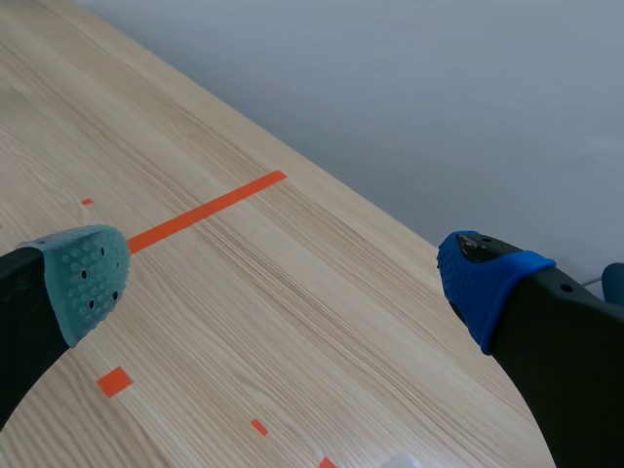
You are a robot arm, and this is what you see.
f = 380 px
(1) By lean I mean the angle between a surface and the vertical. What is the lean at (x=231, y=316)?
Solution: about 90°
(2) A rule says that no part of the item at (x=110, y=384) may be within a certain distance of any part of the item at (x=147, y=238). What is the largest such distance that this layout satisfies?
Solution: about 12.8 centimetres
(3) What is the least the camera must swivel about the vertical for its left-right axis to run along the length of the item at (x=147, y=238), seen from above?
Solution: about 50°
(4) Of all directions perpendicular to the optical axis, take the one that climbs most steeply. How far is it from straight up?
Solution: about 43°
